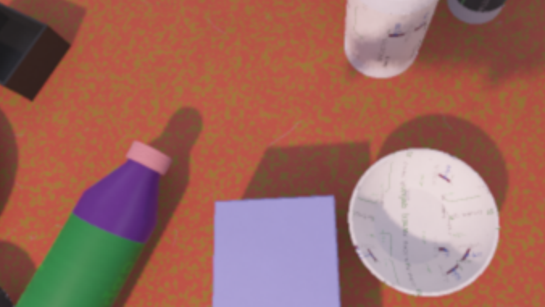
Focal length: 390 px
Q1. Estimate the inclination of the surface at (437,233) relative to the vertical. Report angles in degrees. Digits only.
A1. 90

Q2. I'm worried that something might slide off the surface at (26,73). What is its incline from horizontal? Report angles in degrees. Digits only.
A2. 89

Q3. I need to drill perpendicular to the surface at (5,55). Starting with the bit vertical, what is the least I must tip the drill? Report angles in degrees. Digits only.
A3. 0

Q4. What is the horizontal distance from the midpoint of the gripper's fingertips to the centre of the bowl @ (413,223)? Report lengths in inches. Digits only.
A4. 4.0

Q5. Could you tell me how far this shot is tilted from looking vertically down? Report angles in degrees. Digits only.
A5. 19

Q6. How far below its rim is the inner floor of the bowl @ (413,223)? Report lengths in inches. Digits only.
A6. 1.4

